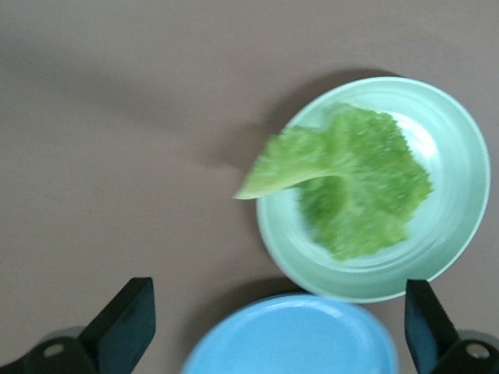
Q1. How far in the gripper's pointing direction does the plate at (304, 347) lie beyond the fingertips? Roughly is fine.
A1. Close to 0.22 meters.

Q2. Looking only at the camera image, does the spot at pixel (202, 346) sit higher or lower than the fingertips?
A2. The spot at pixel (202, 346) is lower in the camera image.

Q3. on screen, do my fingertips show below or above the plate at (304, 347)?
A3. In the photo, the fingertips are above the plate at (304, 347).

